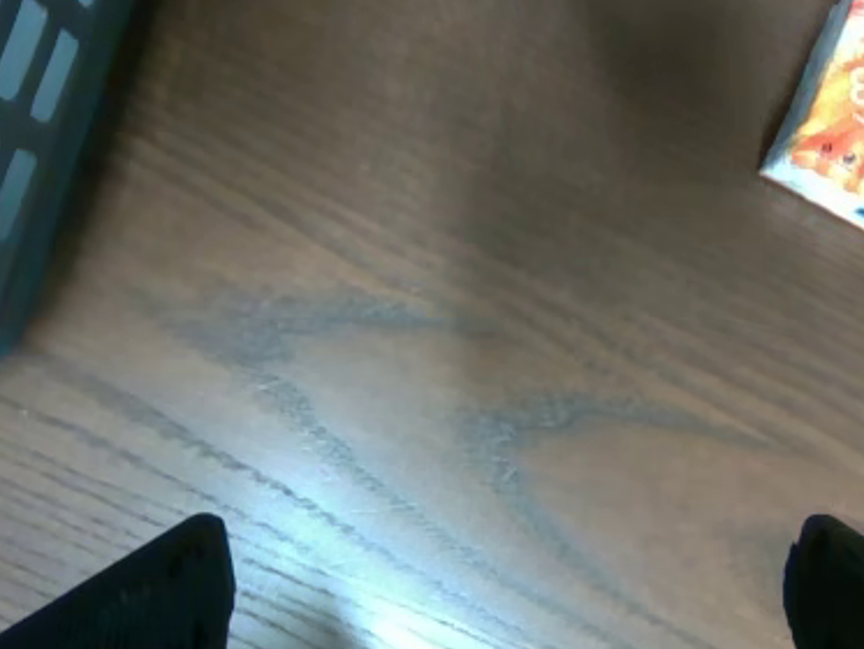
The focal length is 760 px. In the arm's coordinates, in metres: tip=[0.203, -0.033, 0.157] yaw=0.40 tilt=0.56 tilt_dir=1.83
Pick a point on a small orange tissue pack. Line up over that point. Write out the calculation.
Small orange tissue pack: pixel (862, 140)
Spot straight below the gripper: (461, 434)
Error right in the image: about 0.130 m
Error up in the image: about 0.098 m
Image right, in the arm's axes = (cos(yaw), sin(yaw)) = (cos(0.40), sin(0.40)) = (0.921, 0.389)
Image up, in the arm's axes = (-sin(yaw), cos(yaw)) = (-0.389, 0.921)
Move = error right * image right + error up * image up = 0.130 * (0.921, 0.389) + 0.098 * (-0.389, 0.921) = (0.082, 0.141) m
New position = tip + move = (0.203, -0.033) + (0.082, 0.141) = (0.285, 0.108) m
Length of the move = sqrt(0.082^2 + 0.141^2) = 0.163 m
Already lined up (within 0.02 m)? 0.163 >= 0.02, so no
